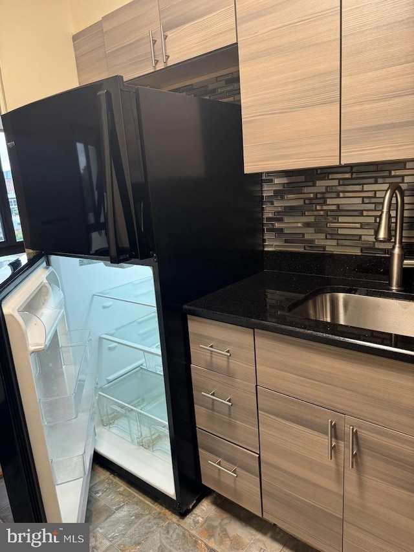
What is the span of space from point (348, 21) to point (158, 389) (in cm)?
168

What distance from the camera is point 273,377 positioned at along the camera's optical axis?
1.24 m

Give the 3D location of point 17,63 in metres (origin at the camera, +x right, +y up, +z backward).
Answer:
(-0.90, 1.01, -1.84)

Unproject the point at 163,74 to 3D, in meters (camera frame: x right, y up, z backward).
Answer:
(-0.19, 0.87, -1.67)

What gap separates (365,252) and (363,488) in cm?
86

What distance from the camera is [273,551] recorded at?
1398mm

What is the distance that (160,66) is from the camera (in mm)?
1581

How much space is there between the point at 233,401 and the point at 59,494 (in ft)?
2.37

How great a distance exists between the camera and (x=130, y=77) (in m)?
1.70

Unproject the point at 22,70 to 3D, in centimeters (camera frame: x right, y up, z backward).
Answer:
(-88, 99, -186)

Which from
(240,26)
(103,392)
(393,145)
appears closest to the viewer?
(393,145)

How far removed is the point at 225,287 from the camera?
1.60 meters

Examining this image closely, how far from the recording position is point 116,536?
1.52 m

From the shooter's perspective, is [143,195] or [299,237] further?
[299,237]

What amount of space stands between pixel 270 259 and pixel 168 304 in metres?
0.62

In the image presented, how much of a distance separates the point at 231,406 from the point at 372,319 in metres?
0.60

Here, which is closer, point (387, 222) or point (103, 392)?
point (387, 222)

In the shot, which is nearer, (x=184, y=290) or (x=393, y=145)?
(x=393, y=145)

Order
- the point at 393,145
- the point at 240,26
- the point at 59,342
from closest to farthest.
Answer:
1. the point at 393,145
2. the point at 240,26
3. the point at 59,342

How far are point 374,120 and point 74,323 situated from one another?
4.94 ft

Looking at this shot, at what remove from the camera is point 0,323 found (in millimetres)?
1038

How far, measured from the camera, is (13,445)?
112cm

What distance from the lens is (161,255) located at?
134 centimetres
